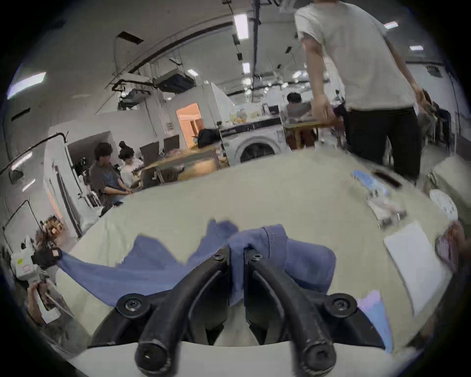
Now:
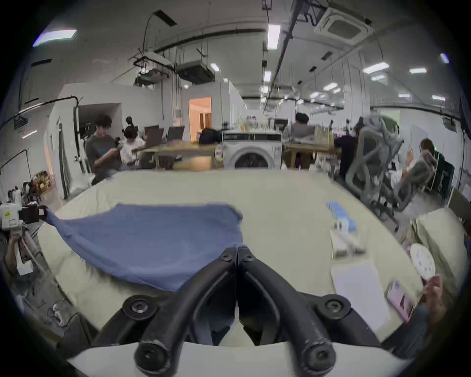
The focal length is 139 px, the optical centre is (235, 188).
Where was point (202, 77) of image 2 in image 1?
[183, 85]
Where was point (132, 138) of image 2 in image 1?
[129, 160]
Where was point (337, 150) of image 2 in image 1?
[339, 120]
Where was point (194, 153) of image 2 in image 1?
[195, 159]
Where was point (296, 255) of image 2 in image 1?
[345, 236]
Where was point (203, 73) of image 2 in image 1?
[183, 80]
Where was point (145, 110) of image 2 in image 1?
[136, 132]
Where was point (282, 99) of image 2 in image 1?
[267, 86]
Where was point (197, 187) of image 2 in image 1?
[209, 190]
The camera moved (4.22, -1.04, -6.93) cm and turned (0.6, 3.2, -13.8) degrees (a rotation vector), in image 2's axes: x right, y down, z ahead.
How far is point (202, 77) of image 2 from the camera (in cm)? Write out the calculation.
In image 1: (183, 85)
Lens distortion: too large to triangulate
Estimated depth: about 417.6 cm
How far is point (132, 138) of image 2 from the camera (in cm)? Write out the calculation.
In image 1: (129, 160)
Lens distortion: too large to triangulate
Estimated depth: about 162.0 cm
